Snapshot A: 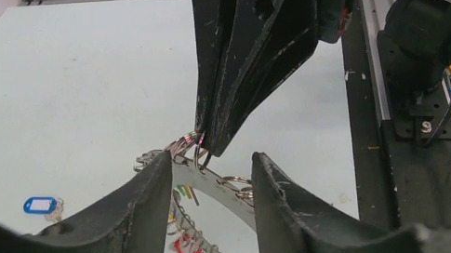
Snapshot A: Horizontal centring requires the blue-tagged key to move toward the right.
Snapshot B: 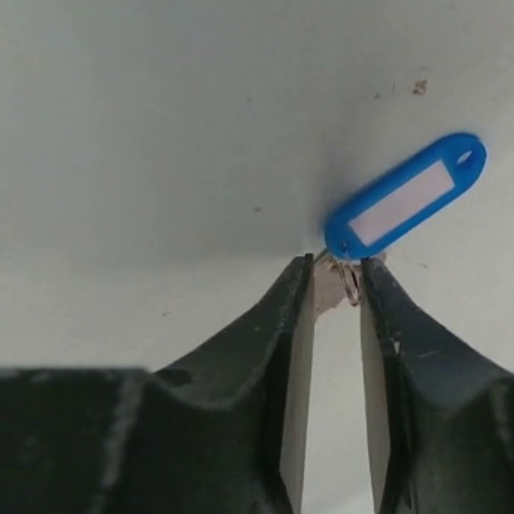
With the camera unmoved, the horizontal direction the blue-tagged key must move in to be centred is left.
